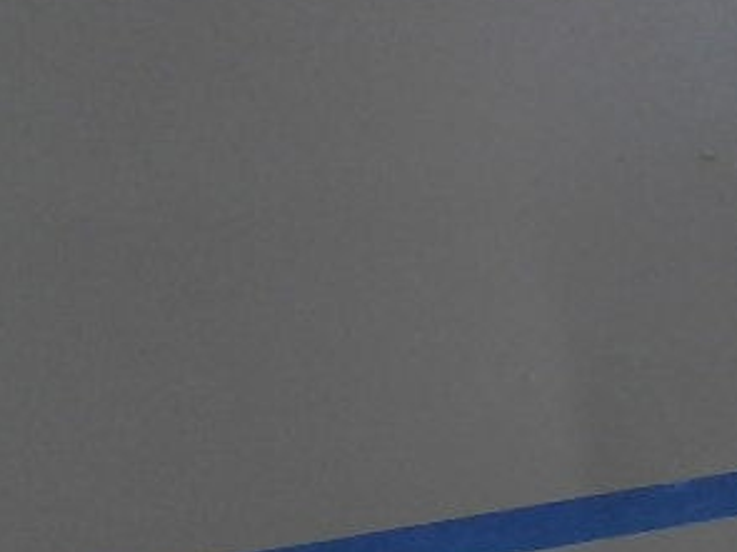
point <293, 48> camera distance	27.7 centimeters
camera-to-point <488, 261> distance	26.4 centimeters
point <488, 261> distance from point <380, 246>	2.4 centimeters
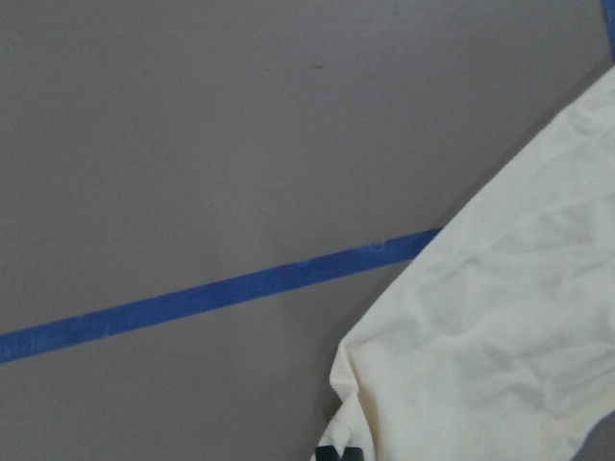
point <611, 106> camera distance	19.8 centimeters
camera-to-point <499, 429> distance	17.8 centimeters
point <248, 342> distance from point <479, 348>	9.2 centimeters
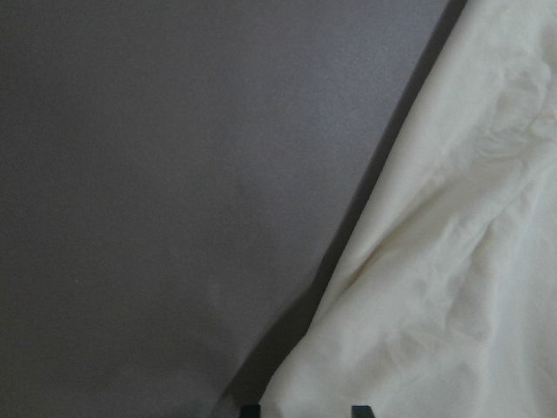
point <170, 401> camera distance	15.2 centimeters
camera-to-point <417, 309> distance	18.4 centimeters
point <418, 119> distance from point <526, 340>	15.4 centimeters
